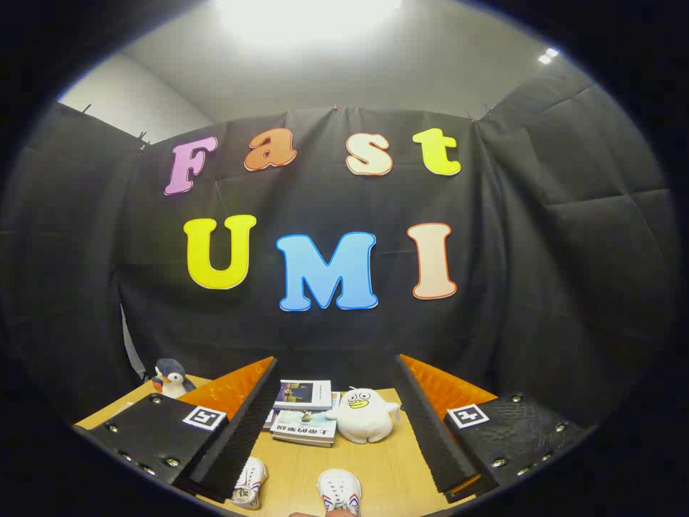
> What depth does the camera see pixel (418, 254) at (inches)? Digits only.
30.8
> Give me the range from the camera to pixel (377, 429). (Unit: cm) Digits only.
41.2
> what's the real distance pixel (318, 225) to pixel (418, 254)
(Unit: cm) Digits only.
35.9
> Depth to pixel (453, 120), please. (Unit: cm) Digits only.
80.4
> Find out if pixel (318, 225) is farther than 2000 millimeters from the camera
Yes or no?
no
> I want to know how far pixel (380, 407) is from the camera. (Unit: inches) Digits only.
17.6
